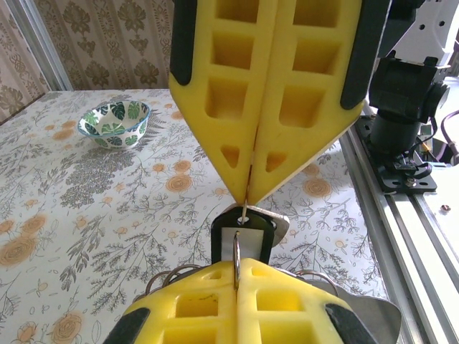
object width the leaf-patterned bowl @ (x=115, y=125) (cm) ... 11.8
